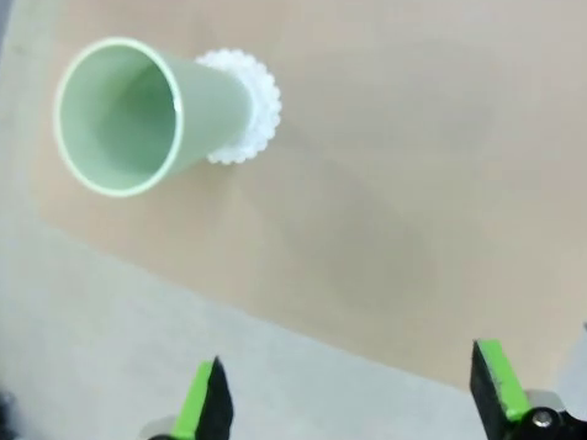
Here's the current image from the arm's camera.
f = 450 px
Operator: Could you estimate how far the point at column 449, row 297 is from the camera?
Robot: I'd say 38.0 cm.
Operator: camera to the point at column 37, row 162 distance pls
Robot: I'd say 42.9 cm.
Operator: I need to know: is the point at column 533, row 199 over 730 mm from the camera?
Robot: No.
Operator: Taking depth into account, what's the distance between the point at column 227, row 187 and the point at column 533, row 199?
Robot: The distance is about 26.7 cm.
